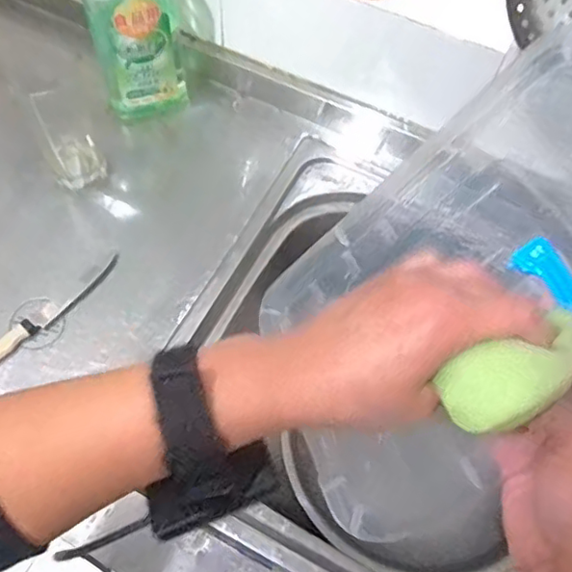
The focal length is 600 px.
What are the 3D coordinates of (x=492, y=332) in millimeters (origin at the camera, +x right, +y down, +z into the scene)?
(89, 21, 266)

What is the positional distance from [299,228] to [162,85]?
0.744 ft

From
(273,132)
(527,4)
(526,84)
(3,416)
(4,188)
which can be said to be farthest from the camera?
(273,132)

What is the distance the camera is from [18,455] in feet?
0.795

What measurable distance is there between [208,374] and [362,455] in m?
0.150

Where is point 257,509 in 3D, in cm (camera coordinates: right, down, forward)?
(-2.6, 20.1, 52.6)

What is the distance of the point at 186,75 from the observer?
742 millimetres

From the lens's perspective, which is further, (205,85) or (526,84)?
(205,85)

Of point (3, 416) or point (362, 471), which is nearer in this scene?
point (3, 416)

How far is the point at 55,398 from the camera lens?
263 millimetres

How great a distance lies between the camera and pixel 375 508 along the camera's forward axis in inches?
14.09

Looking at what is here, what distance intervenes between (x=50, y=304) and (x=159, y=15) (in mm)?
316

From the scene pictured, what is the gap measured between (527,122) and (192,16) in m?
0.478

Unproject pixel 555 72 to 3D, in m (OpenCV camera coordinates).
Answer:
(0.145, -0.115, 0.340)

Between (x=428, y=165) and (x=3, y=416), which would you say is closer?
(x=3, y=416)

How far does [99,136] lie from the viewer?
2.294 feet

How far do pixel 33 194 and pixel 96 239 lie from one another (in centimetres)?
11.3

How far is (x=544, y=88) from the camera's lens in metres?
0.343

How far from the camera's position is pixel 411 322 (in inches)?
10.36

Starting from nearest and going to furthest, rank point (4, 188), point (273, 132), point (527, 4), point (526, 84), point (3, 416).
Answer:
1. point (3, 416)
2. point (526, 84)
3. point (527, 4)
4. point (4, 188)
5. point (273, 132)

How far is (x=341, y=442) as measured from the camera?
1.248ft

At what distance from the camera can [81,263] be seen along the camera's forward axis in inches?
24.59

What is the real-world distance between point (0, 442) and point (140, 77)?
52.0 cm
